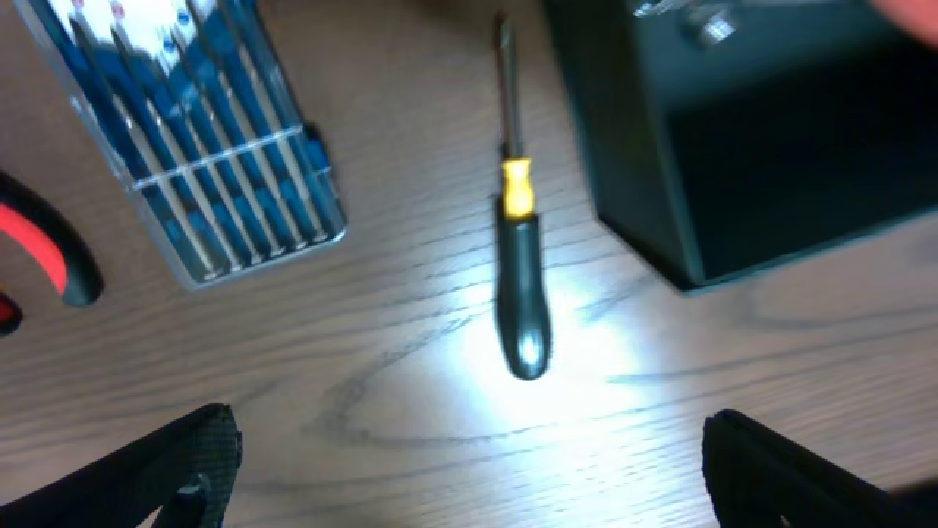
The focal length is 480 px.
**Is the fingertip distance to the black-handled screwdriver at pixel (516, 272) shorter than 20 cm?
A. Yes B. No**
A

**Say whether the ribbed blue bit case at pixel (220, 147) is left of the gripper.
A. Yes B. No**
A

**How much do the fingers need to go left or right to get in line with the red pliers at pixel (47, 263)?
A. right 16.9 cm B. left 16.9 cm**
B

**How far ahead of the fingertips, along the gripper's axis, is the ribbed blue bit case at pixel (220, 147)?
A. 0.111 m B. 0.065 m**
A

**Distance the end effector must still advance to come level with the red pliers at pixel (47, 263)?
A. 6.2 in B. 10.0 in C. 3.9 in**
C

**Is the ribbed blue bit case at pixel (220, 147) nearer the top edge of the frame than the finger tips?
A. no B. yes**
B

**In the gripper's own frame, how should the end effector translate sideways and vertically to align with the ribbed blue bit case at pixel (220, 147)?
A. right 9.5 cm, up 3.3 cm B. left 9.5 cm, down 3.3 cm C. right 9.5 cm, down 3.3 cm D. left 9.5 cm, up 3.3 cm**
D

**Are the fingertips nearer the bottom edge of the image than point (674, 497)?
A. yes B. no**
B

